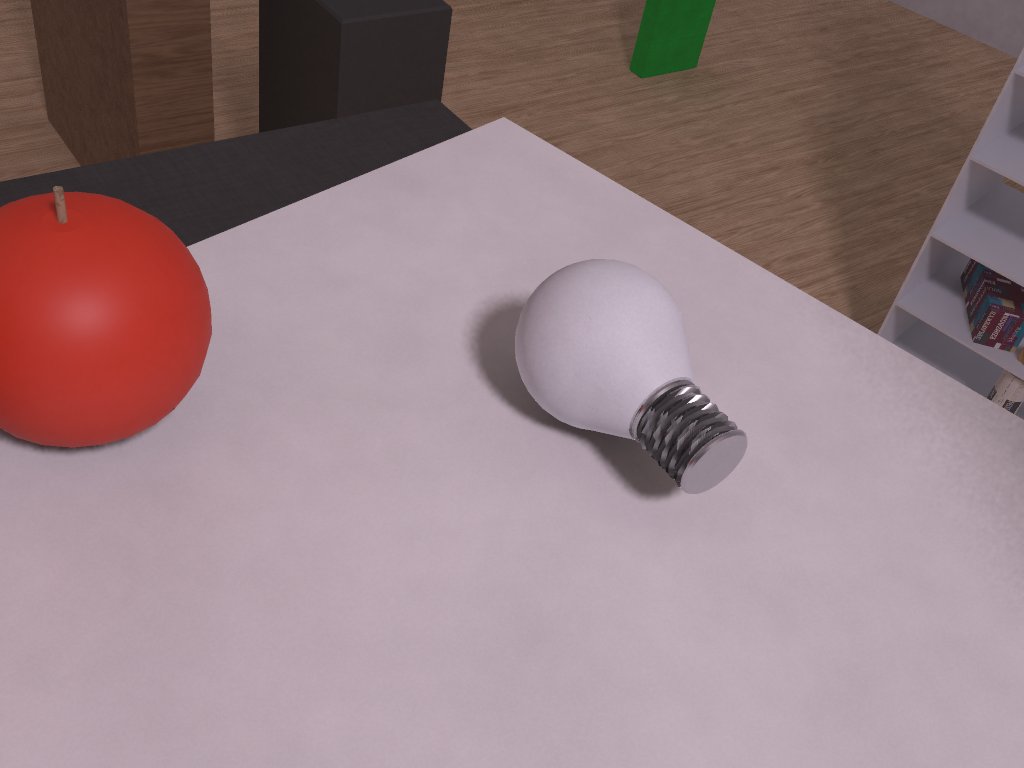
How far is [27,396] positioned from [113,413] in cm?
2.2

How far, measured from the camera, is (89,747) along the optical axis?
0.251 m

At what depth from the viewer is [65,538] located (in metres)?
0.293

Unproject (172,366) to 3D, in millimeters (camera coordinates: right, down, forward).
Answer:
(-95, -5, 294)

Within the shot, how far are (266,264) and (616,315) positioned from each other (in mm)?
148

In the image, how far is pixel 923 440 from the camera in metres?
0.382

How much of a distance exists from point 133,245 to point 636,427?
0.507 feet

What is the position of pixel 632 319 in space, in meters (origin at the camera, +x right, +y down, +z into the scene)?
(0.037, -0.020, 0.321)

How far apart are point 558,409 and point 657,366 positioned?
36 millimetres

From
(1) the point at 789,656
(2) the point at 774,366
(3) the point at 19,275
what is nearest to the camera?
(3) the point at 19,275

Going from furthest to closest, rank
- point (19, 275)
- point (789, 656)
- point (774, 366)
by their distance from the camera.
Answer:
point (774, 366) → point (789, 656) → point (19, 275)

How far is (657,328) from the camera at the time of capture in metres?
0.324

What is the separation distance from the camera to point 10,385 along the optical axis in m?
0.276

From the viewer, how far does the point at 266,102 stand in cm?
175.7

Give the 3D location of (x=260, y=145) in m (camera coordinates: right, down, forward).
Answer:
(-0.110, -0.104, 0.460)

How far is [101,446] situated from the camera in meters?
0.319

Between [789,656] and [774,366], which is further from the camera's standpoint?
[774,366]

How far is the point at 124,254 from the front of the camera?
0.931 feet

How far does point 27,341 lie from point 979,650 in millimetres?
283

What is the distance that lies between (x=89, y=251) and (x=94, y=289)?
0.038 feet

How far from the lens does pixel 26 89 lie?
2.198m
